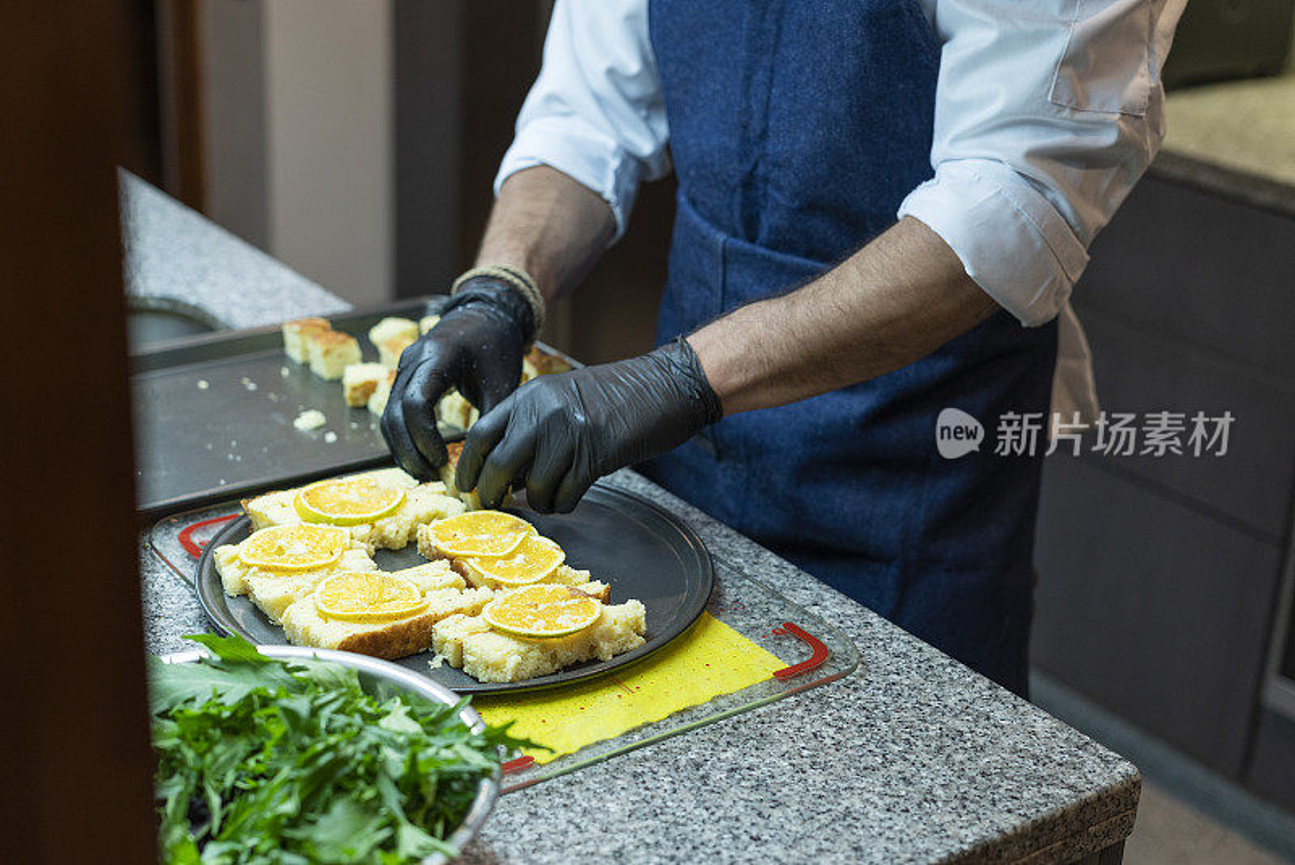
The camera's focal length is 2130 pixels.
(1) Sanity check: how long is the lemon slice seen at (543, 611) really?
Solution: 7 cm.
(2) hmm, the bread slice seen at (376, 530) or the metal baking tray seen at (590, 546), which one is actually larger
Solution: The metal baking tray.
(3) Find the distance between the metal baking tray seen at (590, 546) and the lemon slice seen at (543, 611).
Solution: 16 cm.
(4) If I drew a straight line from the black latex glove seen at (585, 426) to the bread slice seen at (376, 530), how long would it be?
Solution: 15 cm.
